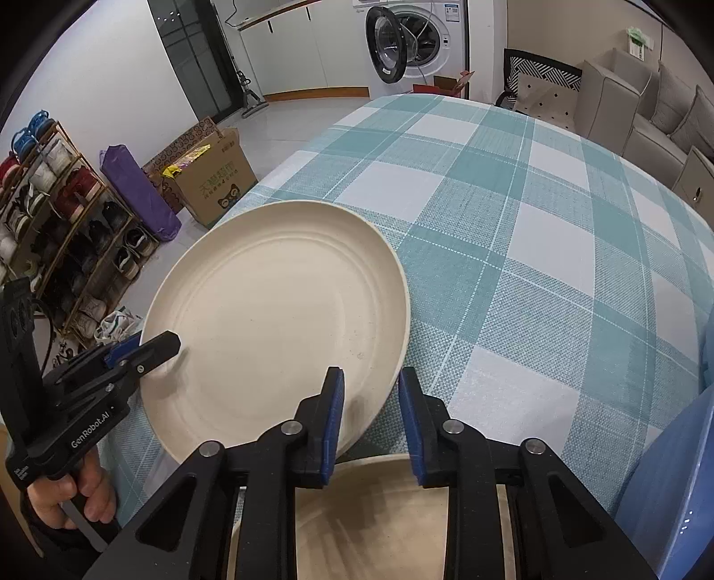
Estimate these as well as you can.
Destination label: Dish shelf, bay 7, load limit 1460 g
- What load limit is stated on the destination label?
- 1460 g
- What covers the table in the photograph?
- The table is covered with a teal and white checked cloth.
- Next, the distance between the point at column 555, row 182 and the large cream plate at column 276, row 321. (in cm) Answer in JSON.
- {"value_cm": 29.1}
- How far from the camera would you say the point at column 347, row 97 is? (in cm) Answer in JSON.
- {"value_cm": 153.2}
- What distance separates the point at column 507, row 279 from the camera? (in cm) Answer in JSON.
- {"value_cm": 16.8}
- Okay, how far behind the large cream plate at column 276, row 321 does the point at column 226, row 146 sit? (in cm) Answer in JSON.
- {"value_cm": 64.1}
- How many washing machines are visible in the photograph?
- One washing machine is visible.
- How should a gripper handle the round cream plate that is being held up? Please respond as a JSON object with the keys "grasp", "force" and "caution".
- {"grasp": "Hold the plate by its rim", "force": "Firm enough to prevent slipping, without squeezing hard", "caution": "Move slowly and avoid knocking it against nearby objects"}
